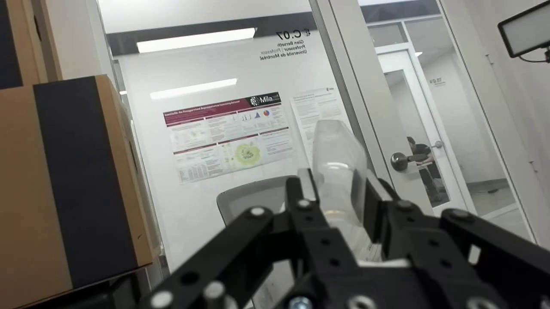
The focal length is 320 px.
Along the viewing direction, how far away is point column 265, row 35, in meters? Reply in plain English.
From the lens, point column 265, row 35 is about 2.063 m away.

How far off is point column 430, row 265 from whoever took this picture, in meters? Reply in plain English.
The distance from the camera to point column 430, row 265 is 0.087 m.

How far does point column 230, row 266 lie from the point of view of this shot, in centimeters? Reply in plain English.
Looking through the camera, point column 230, row 266 is about 9.6 cm away.

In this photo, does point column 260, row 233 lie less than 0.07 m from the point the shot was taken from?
no

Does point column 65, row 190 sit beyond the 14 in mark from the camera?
yes

